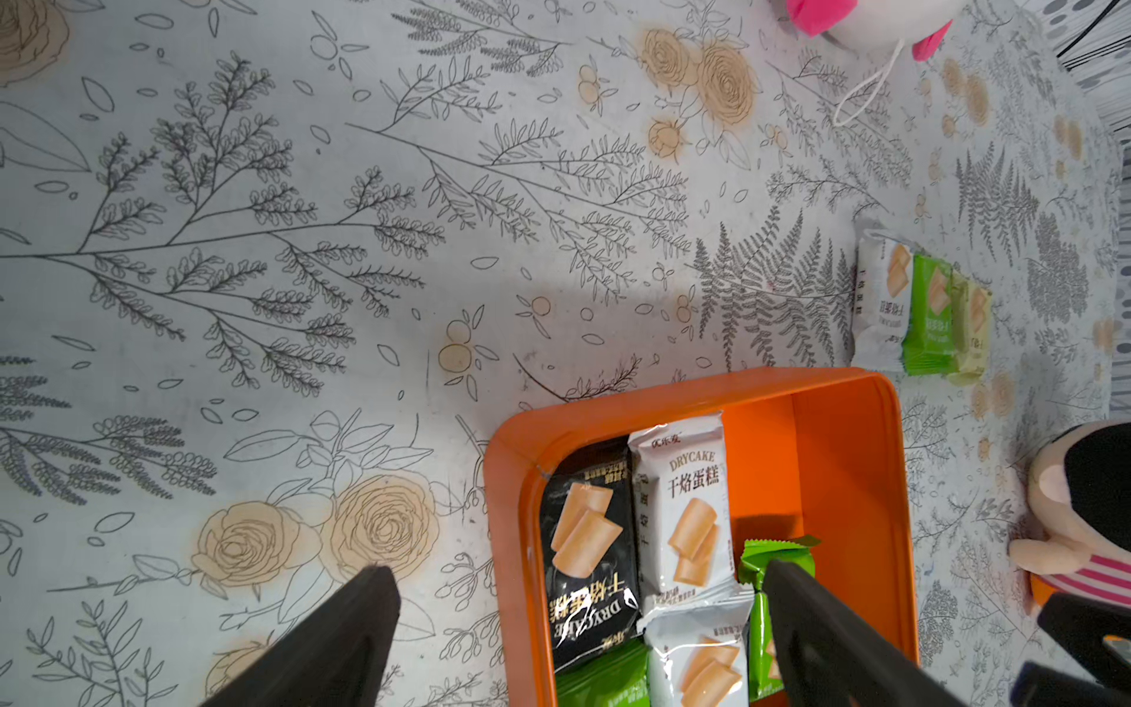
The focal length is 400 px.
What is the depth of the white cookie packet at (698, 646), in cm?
17.5
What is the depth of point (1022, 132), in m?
0.373
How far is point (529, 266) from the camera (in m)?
0.173
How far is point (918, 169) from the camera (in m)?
0.300
